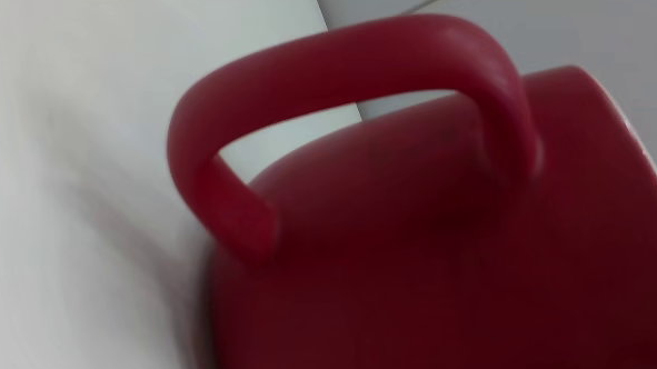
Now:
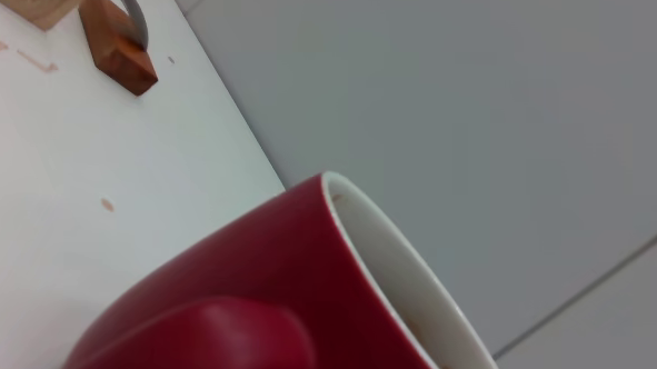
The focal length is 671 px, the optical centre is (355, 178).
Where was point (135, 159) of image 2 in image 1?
out of view
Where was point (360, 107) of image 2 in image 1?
out of view
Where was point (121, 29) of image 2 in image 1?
out of view
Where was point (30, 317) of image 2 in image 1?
out of view
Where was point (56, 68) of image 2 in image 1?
out of view
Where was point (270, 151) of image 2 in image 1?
out of view
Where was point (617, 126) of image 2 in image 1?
out of view
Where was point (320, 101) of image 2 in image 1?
out of view
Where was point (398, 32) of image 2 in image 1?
out of view
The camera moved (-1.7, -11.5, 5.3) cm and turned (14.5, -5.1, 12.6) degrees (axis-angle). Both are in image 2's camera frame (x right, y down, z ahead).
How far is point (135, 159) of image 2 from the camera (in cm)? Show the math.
Same point in image 1: out of view, so can't triangulate
Depth by eye ≈ 31.3 cm
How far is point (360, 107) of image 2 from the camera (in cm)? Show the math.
Same point in image 1: out of view, so can't triangulate
Depth by eye ≈ 53.4 cm
